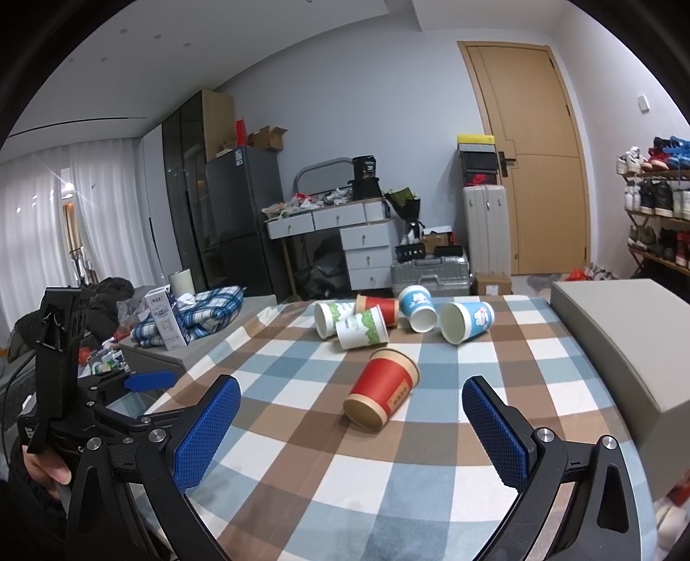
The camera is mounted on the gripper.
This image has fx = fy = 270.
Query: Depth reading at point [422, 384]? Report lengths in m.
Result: 0.34 meters
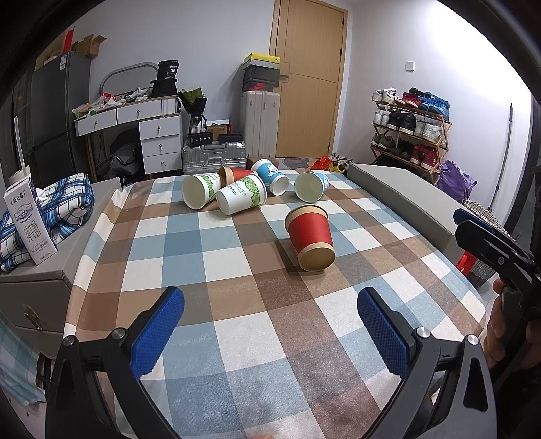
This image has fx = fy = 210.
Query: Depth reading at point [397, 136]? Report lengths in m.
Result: 1.33 meters
